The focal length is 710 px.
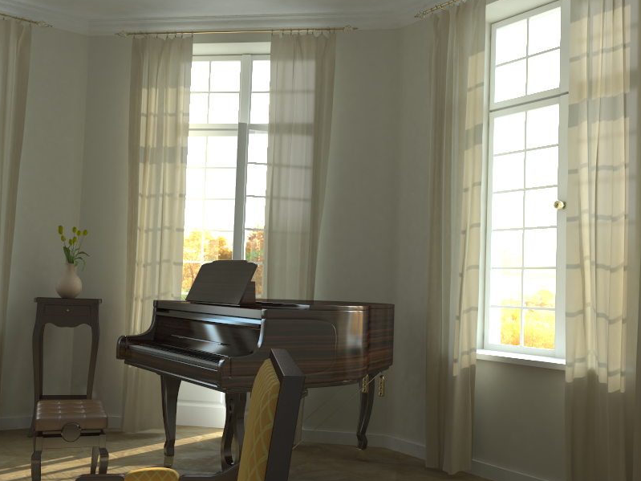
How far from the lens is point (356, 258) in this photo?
235 inches

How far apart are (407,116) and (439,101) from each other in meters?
0.56

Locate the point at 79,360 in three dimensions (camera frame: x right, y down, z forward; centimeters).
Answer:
(-214, 107, 628)

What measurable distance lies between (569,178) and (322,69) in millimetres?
2385

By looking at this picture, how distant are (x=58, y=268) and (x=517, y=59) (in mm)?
4201

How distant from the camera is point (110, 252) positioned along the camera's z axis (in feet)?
20.7

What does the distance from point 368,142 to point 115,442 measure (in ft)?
10.5

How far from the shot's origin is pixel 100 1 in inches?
235

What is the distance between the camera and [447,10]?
549 cm

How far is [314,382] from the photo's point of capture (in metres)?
3.91

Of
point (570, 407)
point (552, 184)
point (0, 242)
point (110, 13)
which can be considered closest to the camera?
point (570, 407)

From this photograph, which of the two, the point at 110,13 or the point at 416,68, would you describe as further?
the point at 110,13

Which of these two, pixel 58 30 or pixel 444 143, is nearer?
pixel 444 143

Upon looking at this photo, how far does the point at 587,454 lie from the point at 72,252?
177 inches

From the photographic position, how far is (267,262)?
5.81 m

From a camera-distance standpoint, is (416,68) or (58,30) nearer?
(416,68)

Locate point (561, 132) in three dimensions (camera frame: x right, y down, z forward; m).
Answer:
(1.69, -0.75, 4.99)

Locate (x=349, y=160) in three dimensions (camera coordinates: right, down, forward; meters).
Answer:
(0.24, -0.68, 6.03)

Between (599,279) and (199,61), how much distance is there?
415 centimetres

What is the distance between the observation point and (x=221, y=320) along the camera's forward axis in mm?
4129

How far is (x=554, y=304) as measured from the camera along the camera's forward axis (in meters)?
4.98

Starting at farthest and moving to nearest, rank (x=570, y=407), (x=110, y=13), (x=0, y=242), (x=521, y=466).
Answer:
(x=110, y=13), (x=0, y=242), (x=521, y=466), (x=570, y=407)

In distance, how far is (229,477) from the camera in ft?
6.91
